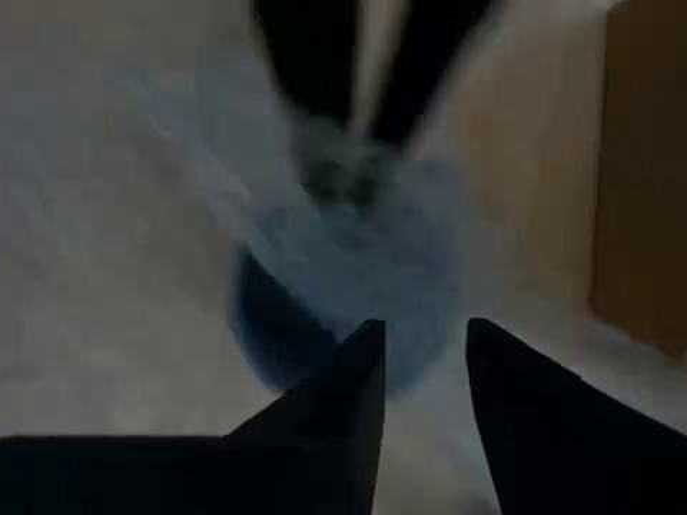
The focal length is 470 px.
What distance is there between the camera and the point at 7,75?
0.206 metres

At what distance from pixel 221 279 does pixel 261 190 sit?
0.050 metres

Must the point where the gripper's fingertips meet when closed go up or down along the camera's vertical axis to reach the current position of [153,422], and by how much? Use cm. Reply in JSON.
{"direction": "down", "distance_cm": 6.2}

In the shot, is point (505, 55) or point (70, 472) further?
point (505, 55)

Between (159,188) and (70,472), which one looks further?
(159,188)

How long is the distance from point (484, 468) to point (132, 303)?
0.804 feet

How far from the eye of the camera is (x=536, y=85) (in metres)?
0.304

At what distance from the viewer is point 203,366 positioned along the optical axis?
0.240 metres

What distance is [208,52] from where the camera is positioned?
23.1cm

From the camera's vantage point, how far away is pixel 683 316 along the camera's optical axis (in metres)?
0.249

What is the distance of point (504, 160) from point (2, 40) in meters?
0.267

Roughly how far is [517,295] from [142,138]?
9.58 inches

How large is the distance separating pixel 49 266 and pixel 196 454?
21.7 cm

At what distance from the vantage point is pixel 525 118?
0.302m

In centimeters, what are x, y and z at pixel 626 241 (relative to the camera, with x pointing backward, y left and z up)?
(-29.2, -18.7, 1.1)

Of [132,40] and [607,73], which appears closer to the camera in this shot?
[132,40]

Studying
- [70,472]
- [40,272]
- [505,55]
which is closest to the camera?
[70,472]

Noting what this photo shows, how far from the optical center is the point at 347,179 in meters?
0.095

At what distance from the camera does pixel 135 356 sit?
22.9 cm

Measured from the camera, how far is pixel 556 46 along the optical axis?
0.309 metres

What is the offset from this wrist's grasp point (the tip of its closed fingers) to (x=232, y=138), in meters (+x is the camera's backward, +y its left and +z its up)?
(-0.129, 0.074, 0.079)

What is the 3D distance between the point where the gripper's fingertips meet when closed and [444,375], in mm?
198

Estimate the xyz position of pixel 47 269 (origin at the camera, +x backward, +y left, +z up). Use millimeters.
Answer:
(-215, 131, -5)

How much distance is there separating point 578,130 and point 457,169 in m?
0.109

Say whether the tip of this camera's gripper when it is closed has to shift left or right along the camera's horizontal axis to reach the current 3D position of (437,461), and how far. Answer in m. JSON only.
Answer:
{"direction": "right", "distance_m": 0.042}

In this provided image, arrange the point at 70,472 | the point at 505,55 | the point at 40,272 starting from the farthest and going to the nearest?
the point at 505,55, the point at 40,272, the point at 70,472

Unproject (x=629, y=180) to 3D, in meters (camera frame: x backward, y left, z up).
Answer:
(-0.293, -0.190, 0.051)
